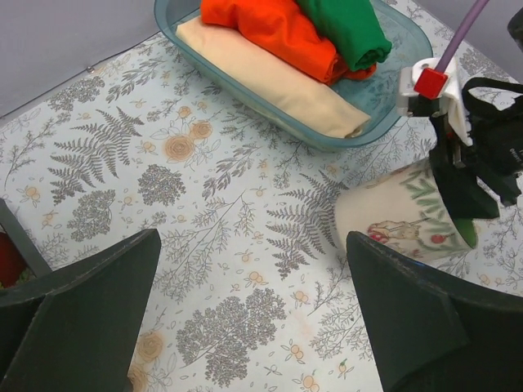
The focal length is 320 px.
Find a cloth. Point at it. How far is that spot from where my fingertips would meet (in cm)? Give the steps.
Where the fingertips would meet: pixel (252, 237), depth ≈ 14.9 cm
Cloth: pixel (286, 87), depth ≈ 41.3 cm
Forward = object depth - fingertip depth = 41.3 - 14.9 = 26.4 cm
Right of the fingertips ≈ 4.2 cm
Down from the fingertips ≈ -16.2 cm
Total distance = sqrt(forward^2 + right^2 + down^2) = sqrt(26.4^2 + 4.2^2 + (-16.2)^2) = 31.3 cm
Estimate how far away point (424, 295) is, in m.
0.082
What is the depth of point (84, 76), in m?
0.474
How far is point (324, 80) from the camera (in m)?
0.428
